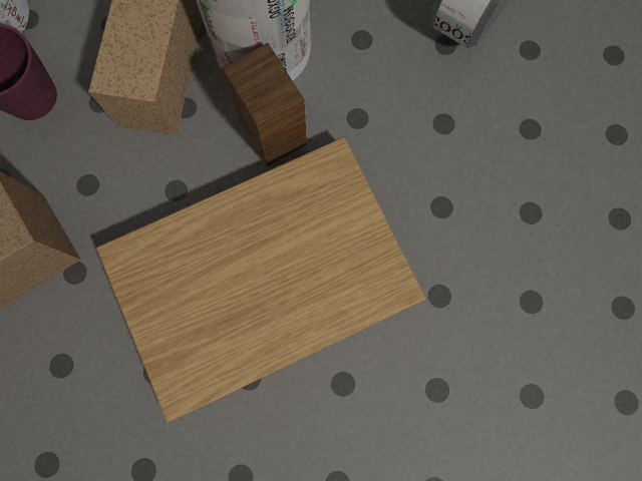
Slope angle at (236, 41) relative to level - 90 deg
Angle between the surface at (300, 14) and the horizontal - 90 deg
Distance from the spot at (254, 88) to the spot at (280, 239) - 9.1 cm
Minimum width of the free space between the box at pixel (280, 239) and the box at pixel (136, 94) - 5.5 cm
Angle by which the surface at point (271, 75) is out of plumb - 90 deg
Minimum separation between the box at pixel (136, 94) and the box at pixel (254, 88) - 3.8 cm
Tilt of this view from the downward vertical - 11 deg
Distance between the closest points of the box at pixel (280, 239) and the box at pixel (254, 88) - 1.0 cm
